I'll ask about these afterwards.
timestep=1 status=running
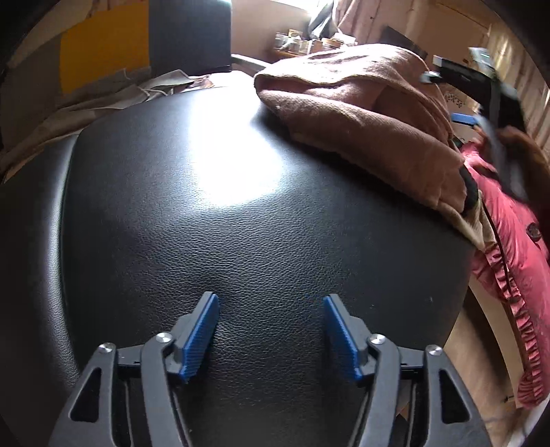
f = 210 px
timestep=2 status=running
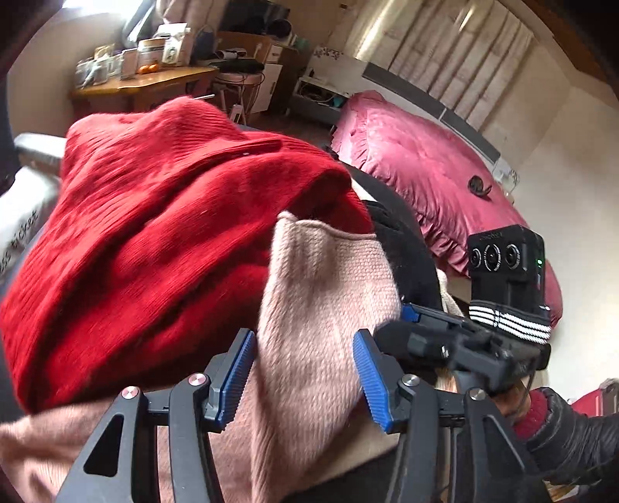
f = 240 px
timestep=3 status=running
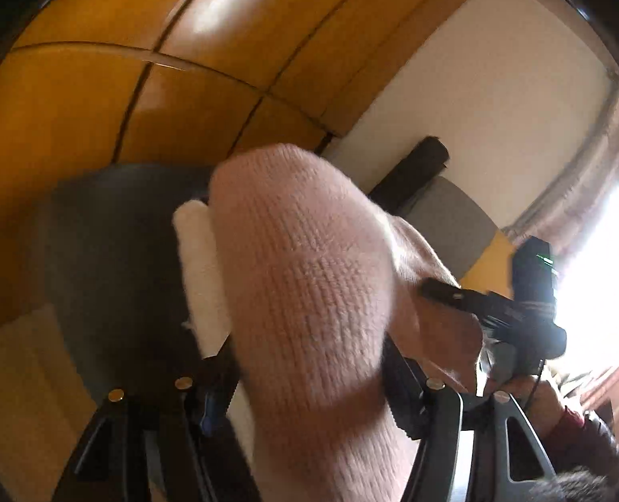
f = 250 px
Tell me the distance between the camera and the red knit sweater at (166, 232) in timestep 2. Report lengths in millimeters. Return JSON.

{"result_mm": 121}

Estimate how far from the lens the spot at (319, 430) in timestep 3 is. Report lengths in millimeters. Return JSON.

{"result_mm": 73}

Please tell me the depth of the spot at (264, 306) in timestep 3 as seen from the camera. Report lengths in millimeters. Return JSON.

{"result_mm": 96}

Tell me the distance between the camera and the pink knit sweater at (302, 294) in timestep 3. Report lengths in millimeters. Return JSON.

{"result_mm": 94}

